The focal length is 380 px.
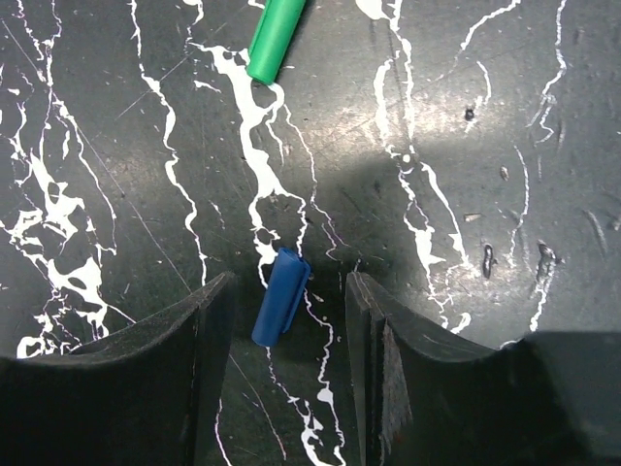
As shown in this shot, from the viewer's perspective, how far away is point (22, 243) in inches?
7.00

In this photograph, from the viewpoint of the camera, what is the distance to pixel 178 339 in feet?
0.264

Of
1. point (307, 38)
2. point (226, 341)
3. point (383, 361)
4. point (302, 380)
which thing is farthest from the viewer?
point (302, 380)

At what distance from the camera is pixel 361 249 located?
0.513 ft

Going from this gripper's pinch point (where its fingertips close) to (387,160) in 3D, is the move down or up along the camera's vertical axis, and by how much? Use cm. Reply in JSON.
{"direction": "up", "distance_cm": 4.6}

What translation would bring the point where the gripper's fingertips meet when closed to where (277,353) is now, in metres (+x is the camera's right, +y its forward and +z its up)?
(-0.007, 0.020, -0.035)

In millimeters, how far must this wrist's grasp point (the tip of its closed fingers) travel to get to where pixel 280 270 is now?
6

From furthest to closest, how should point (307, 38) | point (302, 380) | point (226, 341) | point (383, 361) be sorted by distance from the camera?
point (302, 380) → point (307, 38) → point (226, 341) → point (383, 361)

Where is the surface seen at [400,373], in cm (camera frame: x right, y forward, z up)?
(1.6, 6.8, -2.4)

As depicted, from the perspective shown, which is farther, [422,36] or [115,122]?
[115,122]

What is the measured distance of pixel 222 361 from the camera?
0.118 m

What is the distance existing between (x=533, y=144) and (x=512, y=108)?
0.015 meters

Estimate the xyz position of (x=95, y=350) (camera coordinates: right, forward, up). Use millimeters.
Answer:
(-40, 71, -21)

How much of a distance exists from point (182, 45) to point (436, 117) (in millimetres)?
104

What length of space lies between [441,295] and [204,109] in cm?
12.3

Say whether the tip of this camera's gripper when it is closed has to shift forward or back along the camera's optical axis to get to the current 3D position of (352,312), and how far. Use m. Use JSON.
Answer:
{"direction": "back", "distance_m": 0.021}

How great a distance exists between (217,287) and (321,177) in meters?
0.063

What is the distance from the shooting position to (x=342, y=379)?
0.548ft

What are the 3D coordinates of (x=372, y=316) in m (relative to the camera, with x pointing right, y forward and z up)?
(0.015, 0.096, -0.020)

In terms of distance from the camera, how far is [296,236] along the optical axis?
0.522 feet

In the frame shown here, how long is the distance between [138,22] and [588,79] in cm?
17.3

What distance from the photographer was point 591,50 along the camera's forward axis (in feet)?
0.437

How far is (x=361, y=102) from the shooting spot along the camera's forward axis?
14.7 cm

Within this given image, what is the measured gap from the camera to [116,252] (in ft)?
0.564

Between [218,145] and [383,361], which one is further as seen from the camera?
[218,145]

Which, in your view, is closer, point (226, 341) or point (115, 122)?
point (226, 341)

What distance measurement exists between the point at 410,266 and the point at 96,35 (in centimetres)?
16.1
